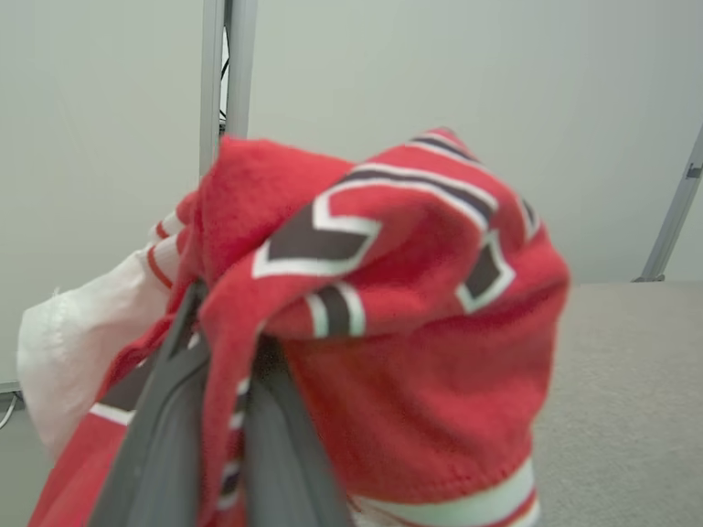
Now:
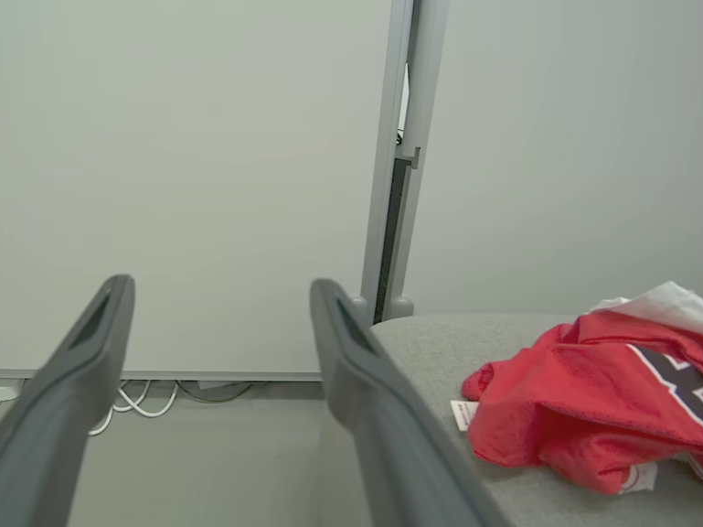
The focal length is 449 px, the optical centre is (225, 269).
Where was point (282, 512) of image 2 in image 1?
hidden
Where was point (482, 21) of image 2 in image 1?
[288, 24]
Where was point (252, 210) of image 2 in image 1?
[79, 208]
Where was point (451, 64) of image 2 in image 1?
[263, 64]
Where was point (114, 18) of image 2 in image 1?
out of view
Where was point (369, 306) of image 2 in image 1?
hidden
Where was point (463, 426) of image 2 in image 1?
hidden
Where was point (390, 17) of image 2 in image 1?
[203, 15]
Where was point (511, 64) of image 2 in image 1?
[316, 67]
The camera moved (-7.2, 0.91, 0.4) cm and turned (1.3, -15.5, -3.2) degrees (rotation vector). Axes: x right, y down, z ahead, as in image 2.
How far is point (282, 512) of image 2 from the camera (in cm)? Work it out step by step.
In image 1: hidden, so can't triangulate
Depth ≈ 67.3 cm
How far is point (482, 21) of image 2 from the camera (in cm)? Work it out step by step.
In image 1: (288, 24)
Lens distortion: too large to triangulate
Depth ≈ 61.3 cm
